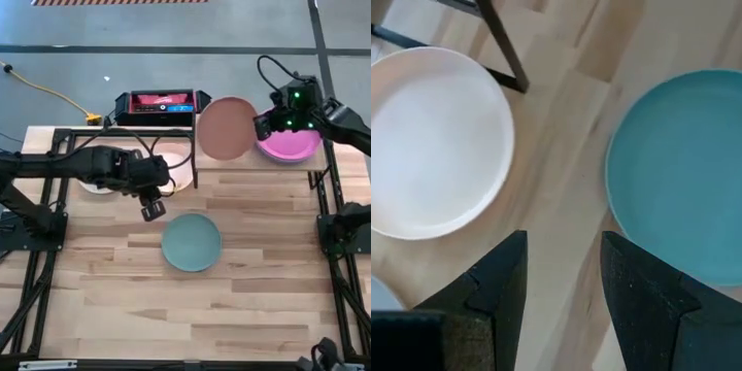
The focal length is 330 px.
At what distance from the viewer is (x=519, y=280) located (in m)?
0.081

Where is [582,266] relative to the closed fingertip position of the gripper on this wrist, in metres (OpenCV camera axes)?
(0.020, 0.054, 0.197)

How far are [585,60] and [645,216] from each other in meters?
0.161

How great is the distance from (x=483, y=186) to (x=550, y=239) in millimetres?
82

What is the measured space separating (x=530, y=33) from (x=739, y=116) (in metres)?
0.214

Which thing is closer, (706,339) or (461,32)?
(706,339)

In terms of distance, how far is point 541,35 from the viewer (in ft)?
1.101

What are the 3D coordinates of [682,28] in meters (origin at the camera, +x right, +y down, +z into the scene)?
(0.121, -0.151, 0.328)

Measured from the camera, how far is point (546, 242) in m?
0.311

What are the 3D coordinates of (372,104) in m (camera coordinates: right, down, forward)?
(-0.189, -0.083, 0.332)

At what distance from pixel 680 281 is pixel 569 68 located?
11.48 inches

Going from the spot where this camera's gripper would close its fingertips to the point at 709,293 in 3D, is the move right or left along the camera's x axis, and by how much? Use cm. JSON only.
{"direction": "right", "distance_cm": 2.6}

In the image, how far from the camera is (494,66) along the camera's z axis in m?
0.335

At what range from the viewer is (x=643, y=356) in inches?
2.97

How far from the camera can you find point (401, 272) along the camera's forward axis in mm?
315

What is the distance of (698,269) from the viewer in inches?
11.65

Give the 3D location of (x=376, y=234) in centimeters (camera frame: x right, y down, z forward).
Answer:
(-18.0, 4.9, 32.1)

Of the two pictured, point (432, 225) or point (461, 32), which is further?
point (461, 32)

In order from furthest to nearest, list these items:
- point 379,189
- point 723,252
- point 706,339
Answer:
point 379,189, point 723,252, point 706,339

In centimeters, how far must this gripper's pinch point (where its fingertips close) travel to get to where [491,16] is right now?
15.5

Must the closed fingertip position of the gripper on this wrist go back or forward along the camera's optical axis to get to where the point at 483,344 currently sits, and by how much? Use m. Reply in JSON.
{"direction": "back", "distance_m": 0.062}

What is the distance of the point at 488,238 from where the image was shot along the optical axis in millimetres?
315

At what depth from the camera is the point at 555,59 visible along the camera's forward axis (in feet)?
1.089

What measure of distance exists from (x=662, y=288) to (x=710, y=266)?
0.259 meters

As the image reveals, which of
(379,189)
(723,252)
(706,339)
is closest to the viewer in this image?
(706,339)

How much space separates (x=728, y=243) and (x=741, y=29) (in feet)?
0.662
